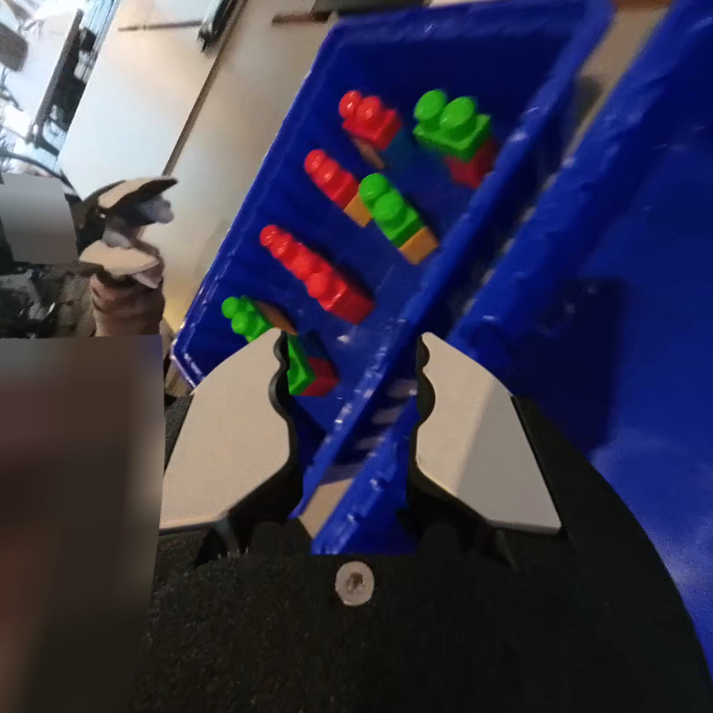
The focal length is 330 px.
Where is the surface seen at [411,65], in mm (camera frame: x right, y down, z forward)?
(53, -282, 320)

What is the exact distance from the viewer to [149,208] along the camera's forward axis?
390 millimetres

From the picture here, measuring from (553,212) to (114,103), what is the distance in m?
1.51

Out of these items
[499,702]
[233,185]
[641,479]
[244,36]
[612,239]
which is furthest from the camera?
[244,36]

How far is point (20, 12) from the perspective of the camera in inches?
149.90

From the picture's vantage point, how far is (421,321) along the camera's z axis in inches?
9.21

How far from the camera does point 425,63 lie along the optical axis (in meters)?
0.31

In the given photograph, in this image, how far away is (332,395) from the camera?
37.7 cm

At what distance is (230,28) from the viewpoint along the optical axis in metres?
0.72

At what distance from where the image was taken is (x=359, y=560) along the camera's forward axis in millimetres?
51

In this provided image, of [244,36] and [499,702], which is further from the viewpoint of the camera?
[244,36]

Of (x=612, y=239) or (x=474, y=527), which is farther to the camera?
(x=612, y=239)

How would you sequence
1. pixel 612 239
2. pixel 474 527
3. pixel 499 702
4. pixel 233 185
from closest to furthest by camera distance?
1. pixel 499 702
2. pixel 474 527
3. pixel 612 239
4. pixel 233 185

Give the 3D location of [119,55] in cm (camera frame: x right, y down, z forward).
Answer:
(-86.6, -109.1, 119.3)

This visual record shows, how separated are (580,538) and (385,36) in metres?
0.42

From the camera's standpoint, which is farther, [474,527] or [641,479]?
[641,479]

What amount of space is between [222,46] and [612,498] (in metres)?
1.03

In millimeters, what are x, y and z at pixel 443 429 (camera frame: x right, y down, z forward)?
(21, 18, 80)

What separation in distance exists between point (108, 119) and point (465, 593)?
1.61 meters

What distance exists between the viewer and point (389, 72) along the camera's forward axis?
345 millimetres

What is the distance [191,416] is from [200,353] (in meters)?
0.37

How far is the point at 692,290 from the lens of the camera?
0.22 m

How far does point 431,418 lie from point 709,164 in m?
0.31
